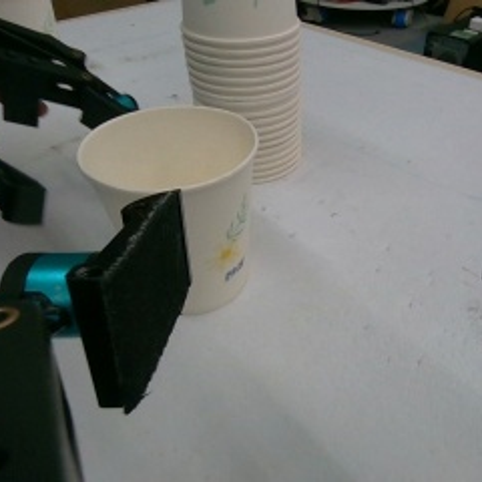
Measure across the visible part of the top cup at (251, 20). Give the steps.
True span ~ 6.4 cm
Edges: (183, 20), (296, 20)
Apparent span = 296 - 183 = 113 px
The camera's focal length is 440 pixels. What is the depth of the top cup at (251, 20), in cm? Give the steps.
Distance = focal length * true span / apparent span = 440 * 6.4 / 113 = 24.9 cm
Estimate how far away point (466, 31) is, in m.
1.51
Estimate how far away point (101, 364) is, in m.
0.07
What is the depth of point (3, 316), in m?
0.07
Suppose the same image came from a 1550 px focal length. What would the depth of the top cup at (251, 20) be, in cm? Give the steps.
Distance = focal length * true span / apparent span = 1550 * 6.4 / 113 = 87.8 cm
